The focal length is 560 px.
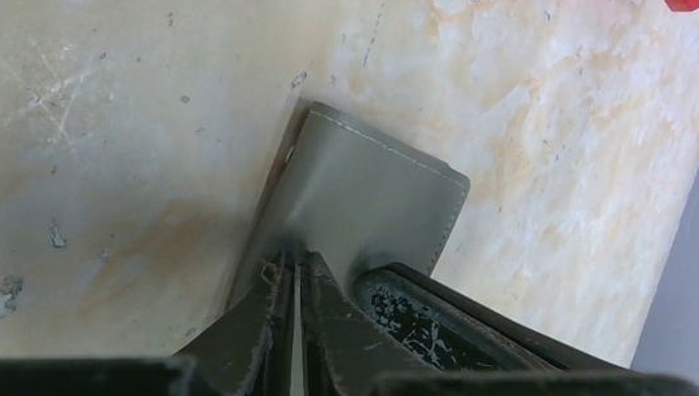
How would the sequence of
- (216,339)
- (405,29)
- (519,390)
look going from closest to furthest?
(519,390) < (216,339) < (405,29)

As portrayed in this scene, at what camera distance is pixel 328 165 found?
15.3 centimetres

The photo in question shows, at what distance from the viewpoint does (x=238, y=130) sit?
0.448 feet

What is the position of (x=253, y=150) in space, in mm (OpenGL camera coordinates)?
(-25, 12, -142)

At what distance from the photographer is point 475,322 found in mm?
152

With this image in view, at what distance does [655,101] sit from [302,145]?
329mm

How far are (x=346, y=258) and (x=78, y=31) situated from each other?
0.096 meters

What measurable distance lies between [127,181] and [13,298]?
0.107 feet

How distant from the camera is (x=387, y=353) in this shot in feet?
0.278

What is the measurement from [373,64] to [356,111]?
1.5 cm

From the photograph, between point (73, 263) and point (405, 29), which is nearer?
point (73, 263)

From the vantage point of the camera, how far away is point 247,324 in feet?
0.309

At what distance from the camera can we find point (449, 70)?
19.9cm

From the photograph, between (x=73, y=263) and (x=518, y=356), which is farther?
(x=518, y=356)

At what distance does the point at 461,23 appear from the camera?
19.6 cm

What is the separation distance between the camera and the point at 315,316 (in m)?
0.100

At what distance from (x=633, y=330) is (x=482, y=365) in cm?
46.7

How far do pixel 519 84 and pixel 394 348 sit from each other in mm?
181

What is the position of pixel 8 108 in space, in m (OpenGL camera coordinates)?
(-0.062, 0.016, -0.095)

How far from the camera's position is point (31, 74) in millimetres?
97

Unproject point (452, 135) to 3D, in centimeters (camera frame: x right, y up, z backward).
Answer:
(3.7, 2.3, -21.2)

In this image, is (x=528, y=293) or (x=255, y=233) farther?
(x=528, y=293)

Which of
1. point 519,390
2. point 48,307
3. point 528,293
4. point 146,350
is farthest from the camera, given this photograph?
point 528,293
